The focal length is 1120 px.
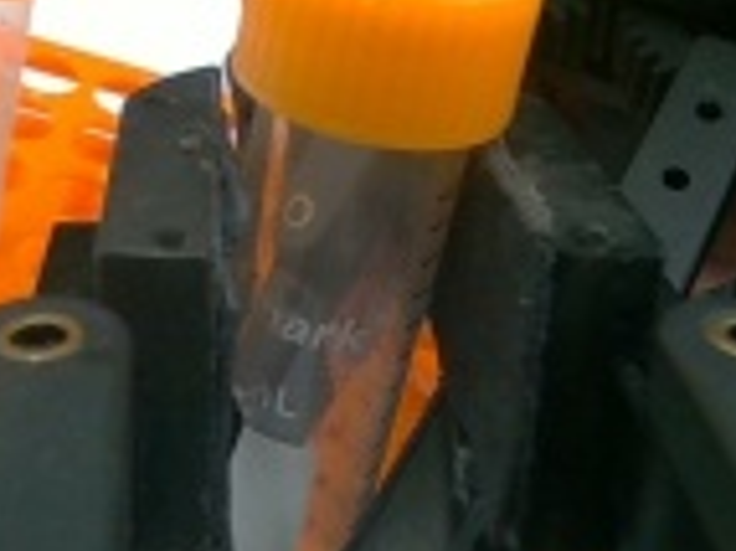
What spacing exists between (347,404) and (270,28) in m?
0.031

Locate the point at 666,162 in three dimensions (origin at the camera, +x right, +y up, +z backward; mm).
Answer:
(31, 12, -124)

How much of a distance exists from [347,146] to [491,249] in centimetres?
1.4

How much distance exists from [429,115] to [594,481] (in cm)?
2.9

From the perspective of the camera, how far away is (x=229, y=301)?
0.085 meters

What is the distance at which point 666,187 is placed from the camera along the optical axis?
12.6cm

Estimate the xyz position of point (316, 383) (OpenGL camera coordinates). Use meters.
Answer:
(-0.004, -0.008, -0.090)

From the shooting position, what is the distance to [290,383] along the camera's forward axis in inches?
3.54

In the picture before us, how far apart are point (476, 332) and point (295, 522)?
2.2cm

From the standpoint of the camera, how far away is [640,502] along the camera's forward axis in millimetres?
81

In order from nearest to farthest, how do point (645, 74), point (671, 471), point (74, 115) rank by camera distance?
point (671, 471) → point (645, 74) → point (74, 115)

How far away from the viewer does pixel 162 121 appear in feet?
0.315

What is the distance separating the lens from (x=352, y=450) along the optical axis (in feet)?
0.305

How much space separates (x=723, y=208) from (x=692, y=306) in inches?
1.92

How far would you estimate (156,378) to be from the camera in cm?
8.0

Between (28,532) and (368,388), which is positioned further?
(368,388)

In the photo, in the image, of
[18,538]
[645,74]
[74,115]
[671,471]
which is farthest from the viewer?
[74,115]

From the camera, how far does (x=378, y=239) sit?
0.086 metres

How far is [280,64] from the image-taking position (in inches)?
3.20

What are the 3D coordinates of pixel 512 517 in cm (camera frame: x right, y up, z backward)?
(1.0, -1.8, -8.7)

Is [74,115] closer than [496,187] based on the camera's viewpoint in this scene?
No

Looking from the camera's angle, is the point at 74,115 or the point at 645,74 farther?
the point at 74,115

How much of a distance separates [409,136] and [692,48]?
6.3cm
